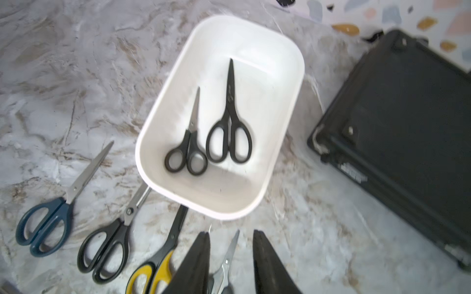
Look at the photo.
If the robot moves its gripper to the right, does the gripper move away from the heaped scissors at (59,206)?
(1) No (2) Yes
2
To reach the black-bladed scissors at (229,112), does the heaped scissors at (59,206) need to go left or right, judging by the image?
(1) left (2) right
2
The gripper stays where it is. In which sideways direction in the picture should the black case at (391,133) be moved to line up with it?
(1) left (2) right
1
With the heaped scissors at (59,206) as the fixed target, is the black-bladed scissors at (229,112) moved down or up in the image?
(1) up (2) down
2
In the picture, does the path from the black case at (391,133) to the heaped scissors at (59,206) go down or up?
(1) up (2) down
2
